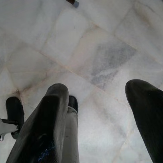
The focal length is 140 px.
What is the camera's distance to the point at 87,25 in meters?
0.659

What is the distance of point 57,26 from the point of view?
2.164 feet

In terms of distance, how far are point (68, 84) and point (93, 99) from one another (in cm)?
13.9

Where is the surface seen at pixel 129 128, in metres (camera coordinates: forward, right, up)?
(0.645, 0.228, -0.222)

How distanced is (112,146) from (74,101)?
27.8 centimetres

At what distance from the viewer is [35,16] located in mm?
662

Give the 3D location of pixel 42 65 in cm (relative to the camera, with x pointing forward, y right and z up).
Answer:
(65.4, -18.7, 7.9)

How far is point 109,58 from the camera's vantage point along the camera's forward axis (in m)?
0.652

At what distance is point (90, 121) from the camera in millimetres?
647

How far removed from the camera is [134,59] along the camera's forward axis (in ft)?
2.139

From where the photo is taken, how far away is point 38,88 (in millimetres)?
650

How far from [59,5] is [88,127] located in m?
0.611

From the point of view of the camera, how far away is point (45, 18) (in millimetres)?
661

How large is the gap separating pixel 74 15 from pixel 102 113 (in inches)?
19.32

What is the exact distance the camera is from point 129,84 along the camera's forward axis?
103 mm

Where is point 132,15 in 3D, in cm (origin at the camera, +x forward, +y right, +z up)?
(66.0, 24.7, 32.1)

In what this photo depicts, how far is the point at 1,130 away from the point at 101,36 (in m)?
0.561

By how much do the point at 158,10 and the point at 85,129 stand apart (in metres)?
0.671
